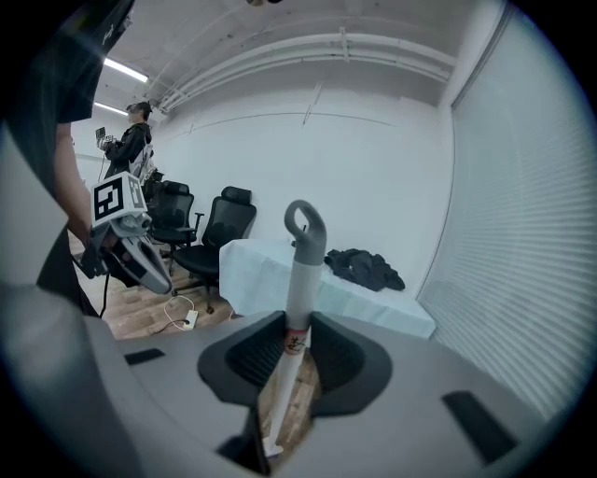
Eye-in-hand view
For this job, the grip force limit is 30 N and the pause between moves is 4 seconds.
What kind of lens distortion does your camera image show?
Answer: Strong fisheye distortion with dark corners
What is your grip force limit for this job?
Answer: Your grip force limit is 30 N.
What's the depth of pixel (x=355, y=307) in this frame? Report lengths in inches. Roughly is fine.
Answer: Close to 24 inches.
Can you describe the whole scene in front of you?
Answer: You are in a white-walled room with a wood-look floor, where a white and grey handle stands upright between the dark gripper fingers. Behind it are black office chairs and a table with a pale cloth and a dark heap of fabric on it. On the left, someone's arm is close by next to a device with a black-and-white marker, and another person in dark clothes stands further back.
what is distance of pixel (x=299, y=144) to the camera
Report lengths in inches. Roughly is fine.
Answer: 49 inches or so.
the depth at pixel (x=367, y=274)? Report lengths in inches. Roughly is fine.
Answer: The camera is 29 inches from pixel (x=367, y=274).
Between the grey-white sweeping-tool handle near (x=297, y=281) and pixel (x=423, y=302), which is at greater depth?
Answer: Pixel (x=423, y=302) is the more distant one.
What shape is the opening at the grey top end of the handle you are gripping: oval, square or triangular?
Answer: Oval
